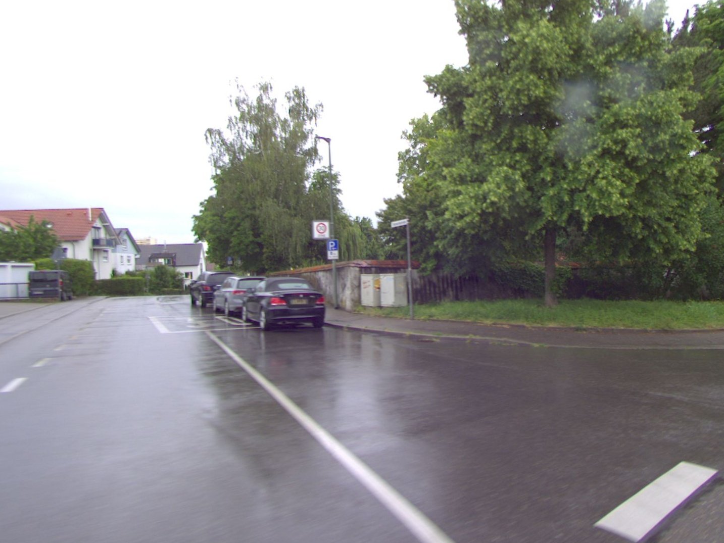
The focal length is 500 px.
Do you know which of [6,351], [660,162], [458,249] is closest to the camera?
[6,351]

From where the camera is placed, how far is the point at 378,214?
18618 mm

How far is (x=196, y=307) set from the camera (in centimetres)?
2596

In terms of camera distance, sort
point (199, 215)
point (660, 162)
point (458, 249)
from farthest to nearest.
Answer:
point (199, 215)
point (458, 249)
point (660, 162)

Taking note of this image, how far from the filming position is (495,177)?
469 inches

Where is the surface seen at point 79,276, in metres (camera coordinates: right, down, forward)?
(-21.07, 0.38, 37.97)

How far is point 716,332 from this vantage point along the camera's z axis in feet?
40.0

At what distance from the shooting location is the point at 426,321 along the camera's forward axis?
14019 millimetres

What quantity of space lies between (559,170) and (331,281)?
10347 millimetres

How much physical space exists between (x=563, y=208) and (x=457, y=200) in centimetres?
250

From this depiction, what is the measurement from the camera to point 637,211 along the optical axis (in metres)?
12.1

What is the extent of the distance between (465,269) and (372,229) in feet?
12.4

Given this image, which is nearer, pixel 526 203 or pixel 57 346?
pixel 57 346

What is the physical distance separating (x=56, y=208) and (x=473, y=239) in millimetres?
62195

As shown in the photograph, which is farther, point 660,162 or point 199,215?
point 199,215

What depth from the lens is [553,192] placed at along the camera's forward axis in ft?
38.7

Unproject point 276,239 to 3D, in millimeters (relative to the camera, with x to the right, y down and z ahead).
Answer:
(-6437, -2307, 37960)

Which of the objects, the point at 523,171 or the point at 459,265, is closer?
the point at 523,171

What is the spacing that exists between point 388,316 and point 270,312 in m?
3.85

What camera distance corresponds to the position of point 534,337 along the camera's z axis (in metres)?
11.4

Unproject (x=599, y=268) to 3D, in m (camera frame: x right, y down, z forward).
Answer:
(8.97, -0.08, 18.74)

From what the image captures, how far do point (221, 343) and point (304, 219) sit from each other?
25.9 m

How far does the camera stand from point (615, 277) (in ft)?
63.7
